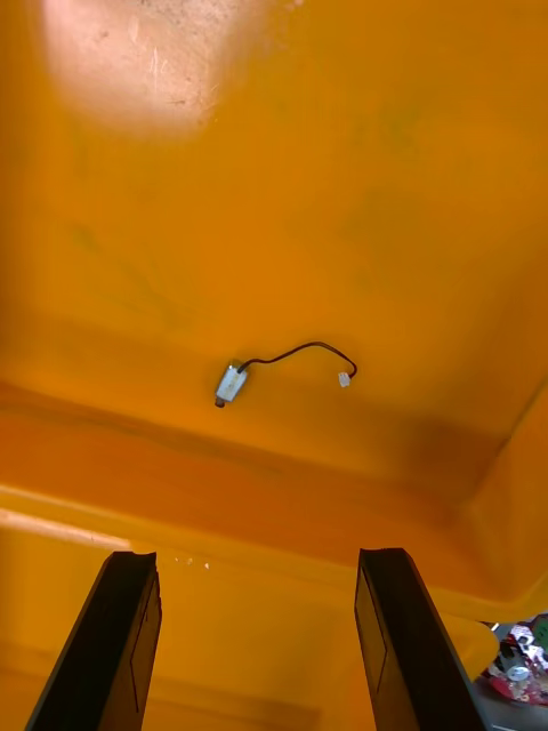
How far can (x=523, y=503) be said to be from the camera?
0.235 m

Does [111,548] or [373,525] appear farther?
[373,525]

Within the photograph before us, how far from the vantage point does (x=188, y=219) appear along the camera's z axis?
0.212m

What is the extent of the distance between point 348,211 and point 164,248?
0.089 m

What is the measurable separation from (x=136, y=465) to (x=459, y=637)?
196 mm

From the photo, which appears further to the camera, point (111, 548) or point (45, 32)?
point (111, 548)

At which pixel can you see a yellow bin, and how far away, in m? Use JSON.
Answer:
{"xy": [344, 173], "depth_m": 0.199}

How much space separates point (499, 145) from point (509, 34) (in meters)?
0.040

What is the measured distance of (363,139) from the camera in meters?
0.193

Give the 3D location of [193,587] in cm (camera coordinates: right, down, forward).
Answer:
(-5.1, 17.2, 32.9)

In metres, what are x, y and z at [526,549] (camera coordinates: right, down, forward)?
(0.133, 0.099, 0.224)

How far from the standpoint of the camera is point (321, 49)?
0.179 m

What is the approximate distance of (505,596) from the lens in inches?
8.81

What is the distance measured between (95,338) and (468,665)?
27.4cm

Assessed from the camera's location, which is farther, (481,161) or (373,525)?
(373,525)

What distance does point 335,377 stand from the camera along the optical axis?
9.65 inches

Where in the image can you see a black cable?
[231,383]

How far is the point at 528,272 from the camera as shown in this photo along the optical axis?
0.214 meters

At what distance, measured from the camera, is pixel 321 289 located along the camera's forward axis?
0.734ft
